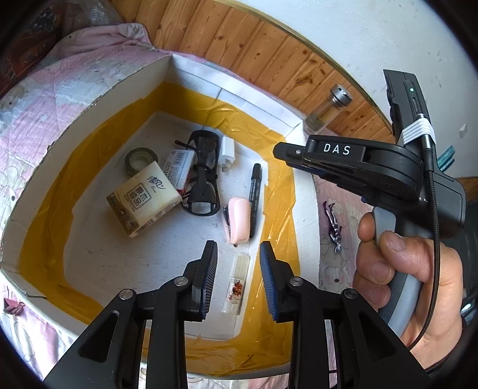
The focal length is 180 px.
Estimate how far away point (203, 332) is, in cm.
17.2
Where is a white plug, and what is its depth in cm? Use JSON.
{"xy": [228, 149], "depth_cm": 27.8}
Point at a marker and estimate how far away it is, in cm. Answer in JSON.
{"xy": [256, 177], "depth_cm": 30.6}
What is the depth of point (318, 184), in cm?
41.3
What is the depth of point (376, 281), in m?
0.091
